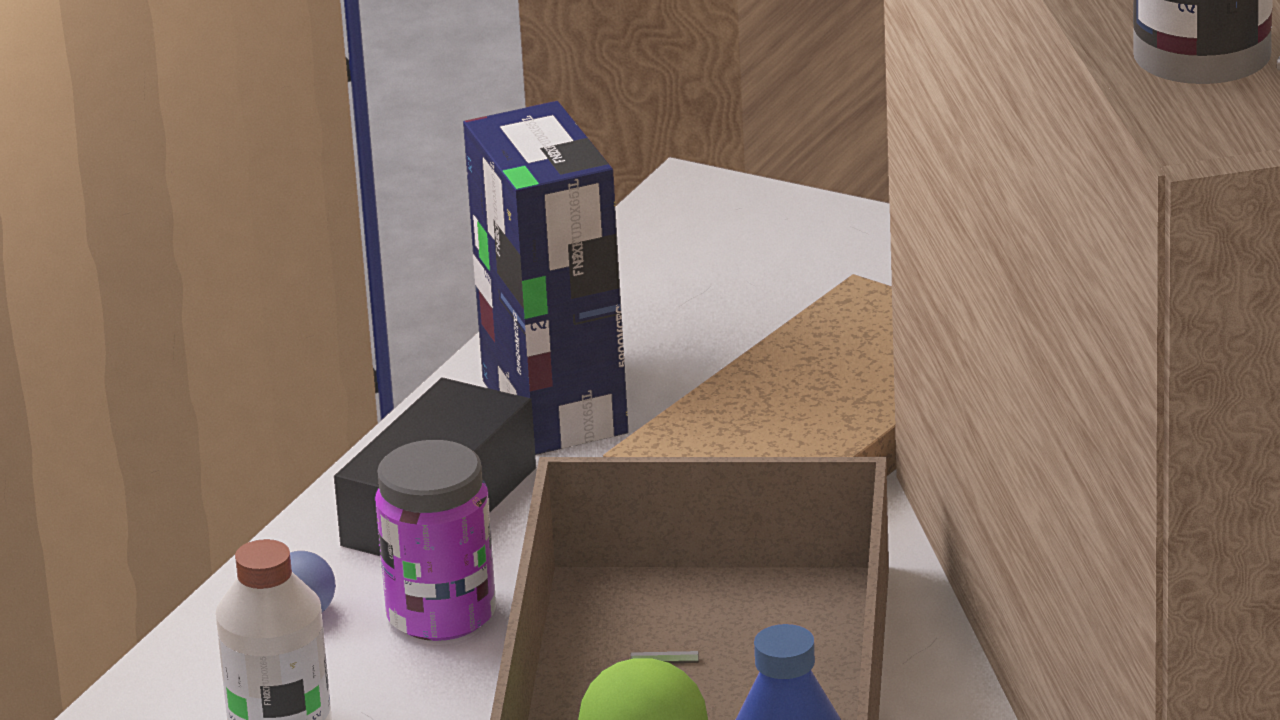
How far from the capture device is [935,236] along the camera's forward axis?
2.735m

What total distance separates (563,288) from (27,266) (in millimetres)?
391

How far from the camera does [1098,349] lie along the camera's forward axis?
241.3 centimetres

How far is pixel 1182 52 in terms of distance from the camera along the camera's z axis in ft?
7.641

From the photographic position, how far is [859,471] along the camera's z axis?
2.813m

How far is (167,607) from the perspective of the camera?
3.356m

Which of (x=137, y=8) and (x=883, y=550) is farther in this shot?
(x=137, y=8)

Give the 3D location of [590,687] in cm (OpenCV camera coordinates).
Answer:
(-2.7, 17.6, 264.0)

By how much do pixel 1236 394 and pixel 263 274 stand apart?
119.5 centimetres

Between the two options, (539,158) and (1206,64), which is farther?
(539,158)

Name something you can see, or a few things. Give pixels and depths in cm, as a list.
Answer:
- jar (435, 540): 276.6 cm
- bottle (272, 640): 267.0 cm

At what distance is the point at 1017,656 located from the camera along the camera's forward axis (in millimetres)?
2688

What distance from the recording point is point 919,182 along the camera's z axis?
108.47 inches

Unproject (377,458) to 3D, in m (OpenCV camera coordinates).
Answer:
(-0.154, 0.058, 2.887)

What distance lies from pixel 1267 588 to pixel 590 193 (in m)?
0.660

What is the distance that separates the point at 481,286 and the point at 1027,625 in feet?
1.661

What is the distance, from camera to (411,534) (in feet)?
9.074

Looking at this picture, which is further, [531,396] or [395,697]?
[531,396]
